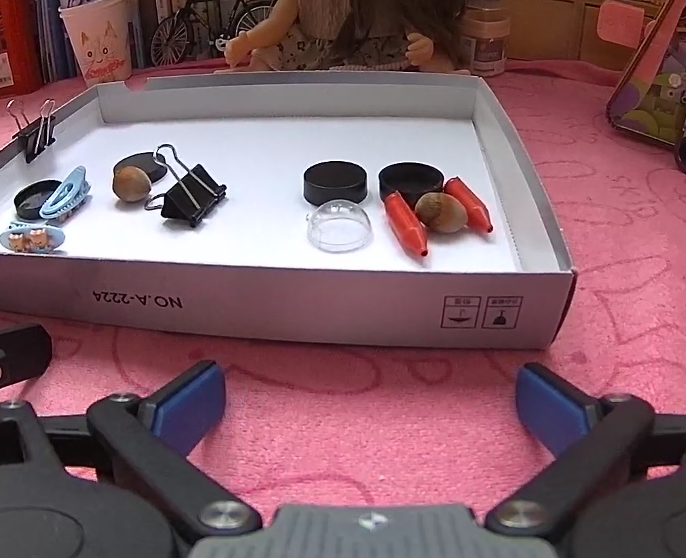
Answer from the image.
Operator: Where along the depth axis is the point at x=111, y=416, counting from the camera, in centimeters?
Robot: 8.3
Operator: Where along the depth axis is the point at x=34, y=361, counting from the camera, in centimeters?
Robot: 16.1
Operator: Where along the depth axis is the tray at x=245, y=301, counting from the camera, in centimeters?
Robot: 16.9
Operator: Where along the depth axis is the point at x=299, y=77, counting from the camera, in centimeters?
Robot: 34.2
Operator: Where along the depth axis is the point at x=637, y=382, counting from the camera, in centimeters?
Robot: 15.8
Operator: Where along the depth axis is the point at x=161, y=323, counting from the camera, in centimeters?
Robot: 18.1
